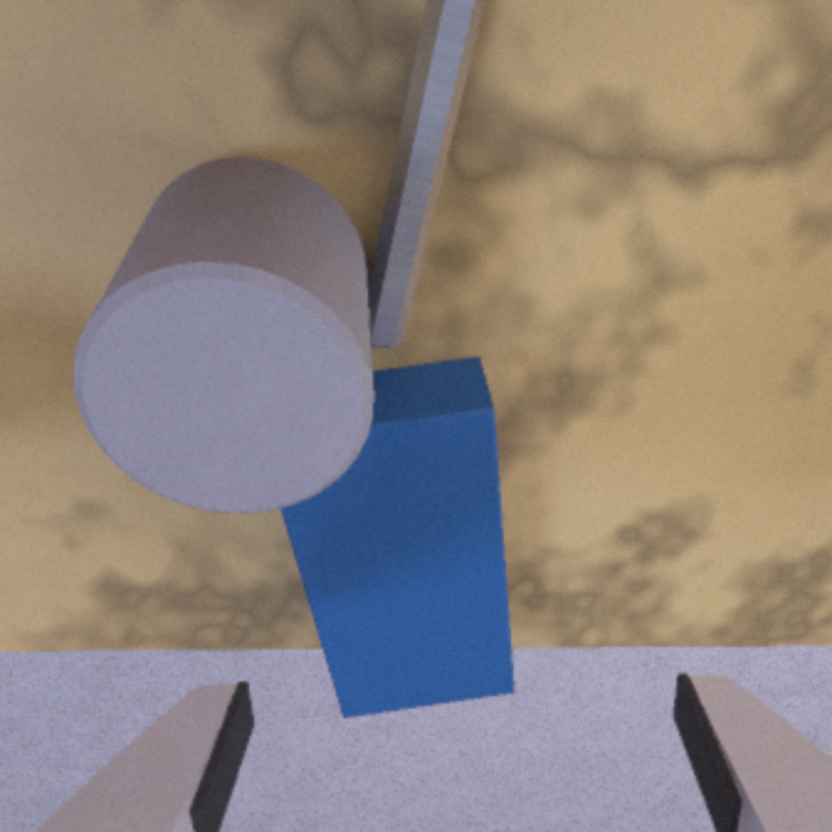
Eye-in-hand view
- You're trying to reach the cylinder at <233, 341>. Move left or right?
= left
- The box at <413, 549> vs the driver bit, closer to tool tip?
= box
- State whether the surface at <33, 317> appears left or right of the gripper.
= left
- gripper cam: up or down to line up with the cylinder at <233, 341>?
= up
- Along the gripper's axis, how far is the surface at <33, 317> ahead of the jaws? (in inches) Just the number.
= 1.1
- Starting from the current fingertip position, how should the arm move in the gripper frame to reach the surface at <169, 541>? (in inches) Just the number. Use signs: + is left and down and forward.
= +2.5, -0.3, +1.7
